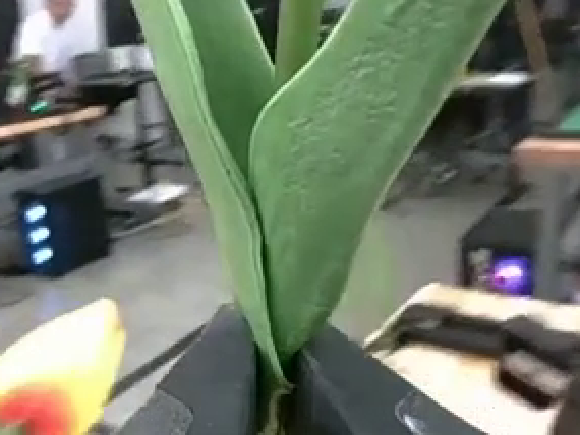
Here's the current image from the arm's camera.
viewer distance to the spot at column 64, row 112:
3.67 m
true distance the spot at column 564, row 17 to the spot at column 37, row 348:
4.73 m
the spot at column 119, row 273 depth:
3.53 m
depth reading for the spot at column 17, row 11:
3.80 m
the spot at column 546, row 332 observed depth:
0.37 m
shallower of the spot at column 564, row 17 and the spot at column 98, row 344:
The spot at column 98, row 344
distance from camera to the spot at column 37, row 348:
0.18 m
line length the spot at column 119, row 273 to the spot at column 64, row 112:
0.99 m
